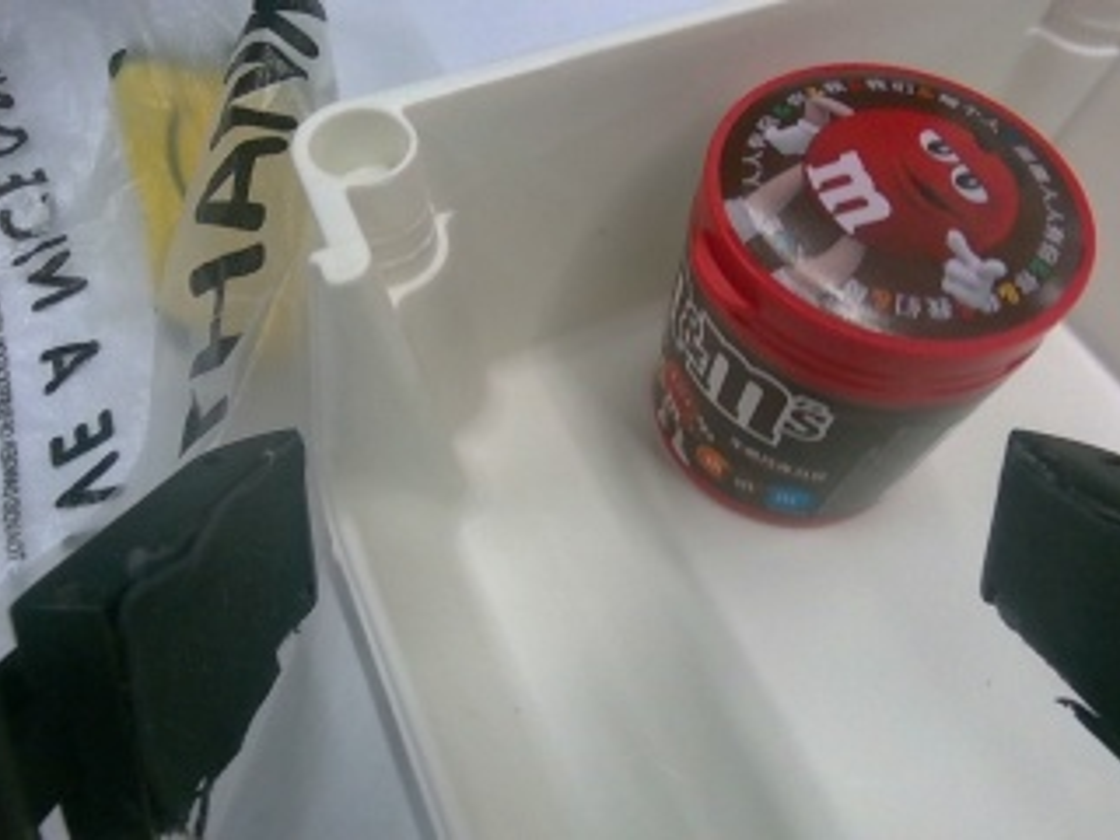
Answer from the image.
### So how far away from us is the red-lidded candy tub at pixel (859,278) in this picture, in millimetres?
114 mm.

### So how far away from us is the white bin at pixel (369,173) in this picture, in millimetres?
118 mm.

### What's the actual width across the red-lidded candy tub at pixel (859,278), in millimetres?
61 mm.

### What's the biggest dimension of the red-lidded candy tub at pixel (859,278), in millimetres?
92 mm.

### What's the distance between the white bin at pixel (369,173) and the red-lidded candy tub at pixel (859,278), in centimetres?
7.7 cm.

